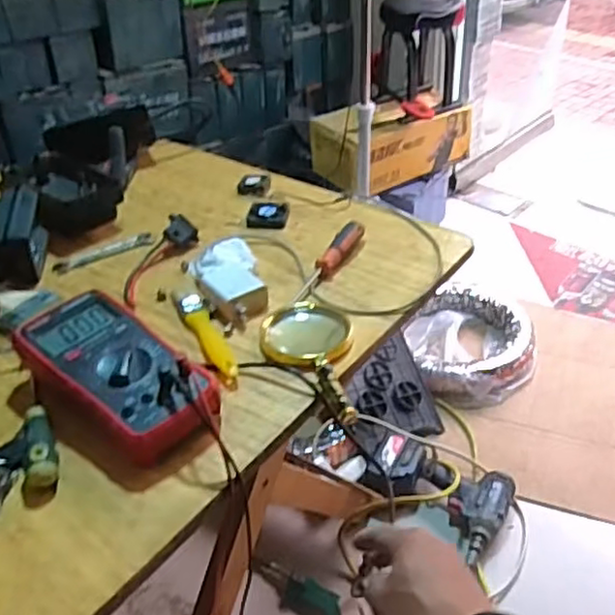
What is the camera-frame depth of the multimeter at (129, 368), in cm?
57.1
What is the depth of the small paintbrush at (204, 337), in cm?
66.6
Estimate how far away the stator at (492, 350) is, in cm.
148.3
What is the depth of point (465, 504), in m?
1.126
